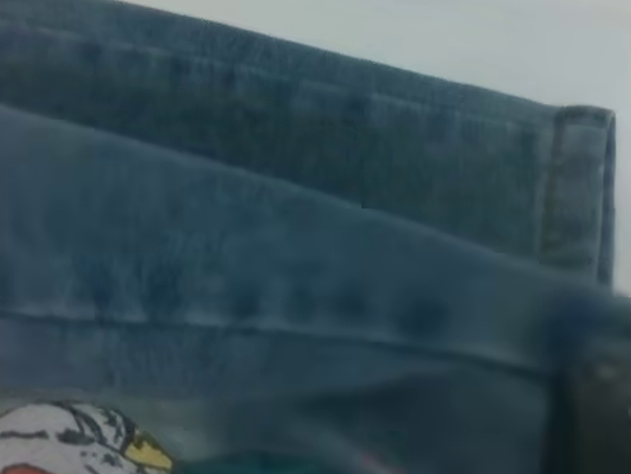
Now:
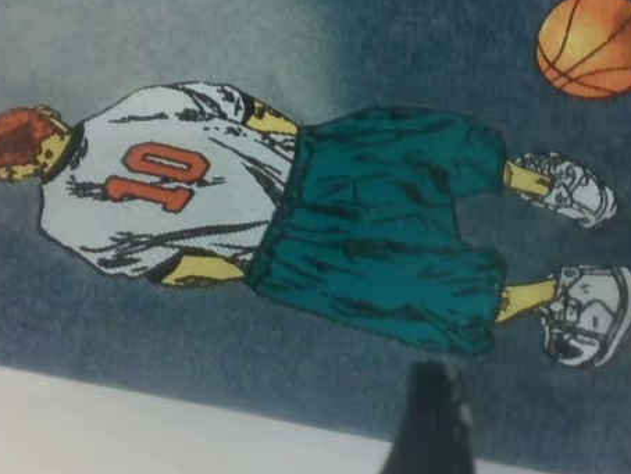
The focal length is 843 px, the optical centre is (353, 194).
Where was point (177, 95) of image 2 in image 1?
[61, 417]
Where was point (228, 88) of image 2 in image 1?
[112, 415]
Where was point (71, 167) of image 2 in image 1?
out of view
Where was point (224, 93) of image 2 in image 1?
[107, 420]
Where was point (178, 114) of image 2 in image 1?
[59, 437]
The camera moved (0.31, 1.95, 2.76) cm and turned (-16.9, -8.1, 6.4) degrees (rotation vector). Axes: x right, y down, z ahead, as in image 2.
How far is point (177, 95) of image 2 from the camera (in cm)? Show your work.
In image 1: (61, 417)
Lens distortion: small
Without the rotation = (61, 417) rotated by (16.9, 8.1, -6.4) degrees = (209, 183)
Disparity in y = 183 - 95 = 88 px
Pixels from centre = 183 - 194 = -11 px
Depth = (focal length * move down - pixels from centre * move ahead) / disparity = (843 * 1.95 - (-11) * 2.76) / 88 = (1643.85 - (-30.36)) / 88 = 1674.21 / 88 = 19.0 cm
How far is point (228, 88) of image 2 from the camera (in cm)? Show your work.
In image 1: (112, 415)
Lens distortion: small
Without the rotation = (112, 415) rotated by (16.9, 8.1, -6.4) degrees = (254, 176)
Disparity in y = 176 - 88 = 88 px
Pixels from centre = 176 - 194 = -18 px
Depth = (focal length * move down - pixels from centre * move ahead) / disparity = (843 * 1.95 - (-18) * 2.76) / 88 = (1643.85 - (-49.68)) / 88 = 1693.53 / 88 = 19.2 cm
